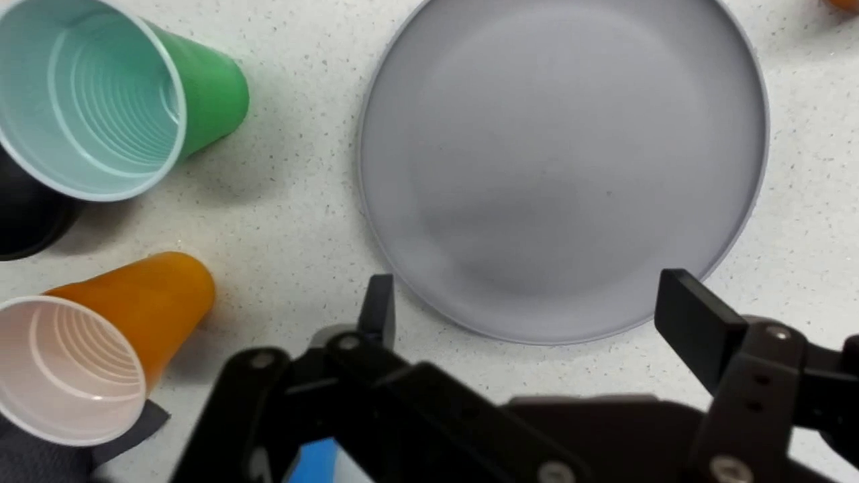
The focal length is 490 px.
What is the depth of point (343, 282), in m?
0.370
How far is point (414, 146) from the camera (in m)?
0.333
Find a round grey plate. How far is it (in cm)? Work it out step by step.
Pixel: (564, 168)
Edges: (357, 172), (764, 172)
Size in pixels = 764 - 357 = 407 px
Physical size ≈ 26.8 cm
Distance = focal length * physical size / size in pixels = 490 * 26.8 / 407 = 32.3 cm
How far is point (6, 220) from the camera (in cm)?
32.6
